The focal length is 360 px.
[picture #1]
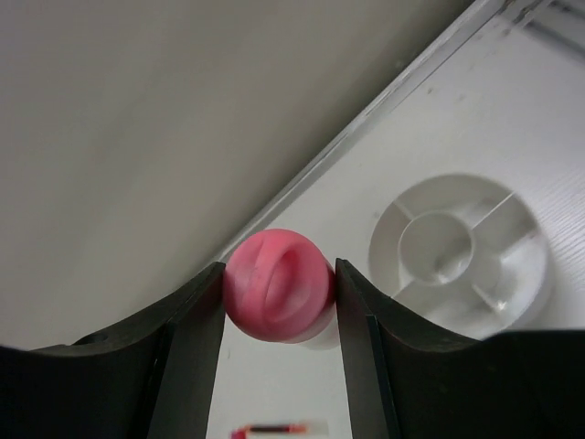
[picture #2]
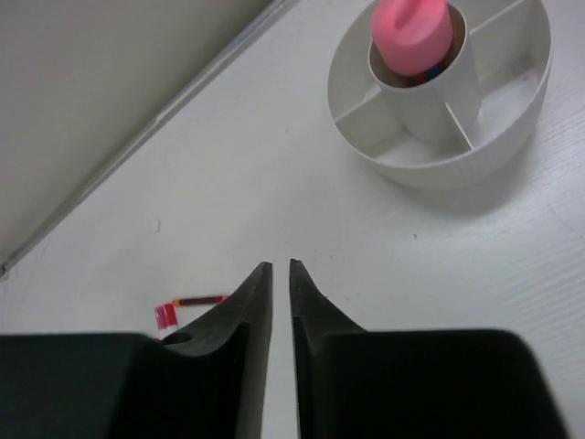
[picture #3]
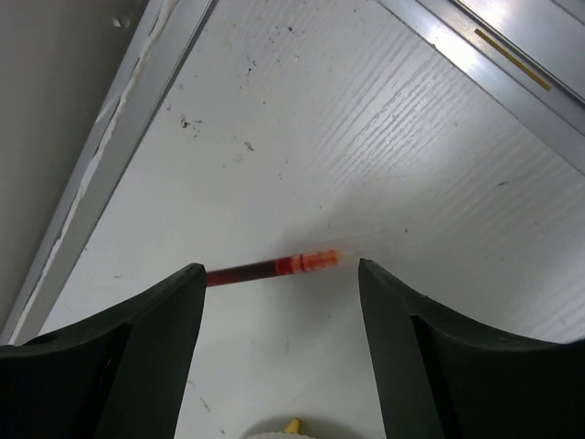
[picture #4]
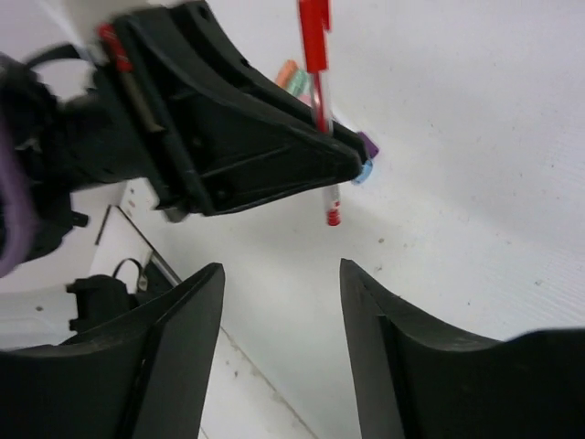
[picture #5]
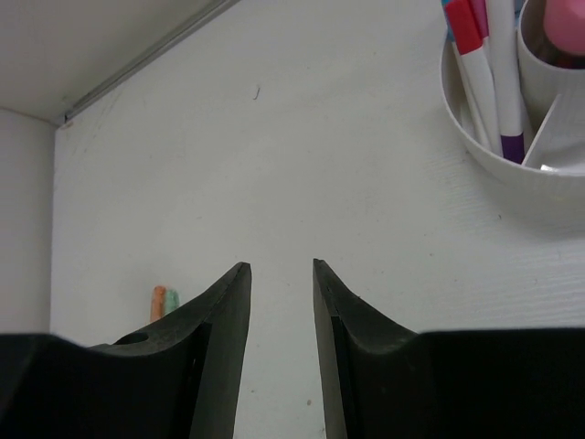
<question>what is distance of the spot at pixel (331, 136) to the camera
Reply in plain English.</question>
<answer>The spot at pixel (331, 136) sits about 37.1 centimetres away.</answer>
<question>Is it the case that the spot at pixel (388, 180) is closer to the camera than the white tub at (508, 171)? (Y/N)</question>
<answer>N</answer>
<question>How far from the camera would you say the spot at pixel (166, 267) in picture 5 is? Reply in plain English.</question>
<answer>About 48.5 centimetres from the camera.</answer>
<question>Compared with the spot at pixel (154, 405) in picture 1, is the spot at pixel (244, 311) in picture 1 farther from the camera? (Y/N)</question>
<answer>Y</answer>
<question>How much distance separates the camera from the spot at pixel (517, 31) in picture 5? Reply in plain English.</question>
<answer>I'd estimate 18.3 centimetres.</answer>
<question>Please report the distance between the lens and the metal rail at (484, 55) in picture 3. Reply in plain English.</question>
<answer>It's roughly 16.2 centimetres from the lens.</answer>
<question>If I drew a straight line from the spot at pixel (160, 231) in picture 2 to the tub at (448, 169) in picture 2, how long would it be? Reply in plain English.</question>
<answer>About 39.5 centimetres, straight-line.</answer>
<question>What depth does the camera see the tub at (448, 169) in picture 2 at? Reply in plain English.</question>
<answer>About 24.3 centimetres.</answer>
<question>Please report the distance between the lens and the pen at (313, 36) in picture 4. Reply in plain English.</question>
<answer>Looks like 15.3 centimetres.</answer>
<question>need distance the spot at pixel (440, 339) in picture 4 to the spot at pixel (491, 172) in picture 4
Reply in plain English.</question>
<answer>I'd say 26.3 centimetres.</answer>
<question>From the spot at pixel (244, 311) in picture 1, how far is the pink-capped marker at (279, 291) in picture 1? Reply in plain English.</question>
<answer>About 1.4 centimetres apart.</answer>
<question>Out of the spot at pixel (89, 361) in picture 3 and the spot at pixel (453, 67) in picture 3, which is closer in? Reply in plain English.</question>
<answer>The nearer one is the spot at pixel (89, 361) in picture 3.</answer>
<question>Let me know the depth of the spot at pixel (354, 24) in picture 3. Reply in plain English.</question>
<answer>16.8 centimetres, roughly.</answer>
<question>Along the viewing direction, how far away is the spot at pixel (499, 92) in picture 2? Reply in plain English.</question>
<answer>Estimated at 30.8 centimetres.</answer>
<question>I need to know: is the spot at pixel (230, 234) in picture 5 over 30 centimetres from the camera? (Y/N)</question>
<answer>Y</answer>
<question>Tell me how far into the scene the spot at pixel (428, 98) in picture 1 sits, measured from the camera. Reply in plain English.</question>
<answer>Looks like 47.2 centimetres.</answer>
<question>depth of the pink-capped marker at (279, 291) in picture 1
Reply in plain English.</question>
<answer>13.1 centimetres, roughly.</answer>
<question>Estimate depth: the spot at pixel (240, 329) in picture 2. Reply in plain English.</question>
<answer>Close to 8.4 centimetres.</answer>
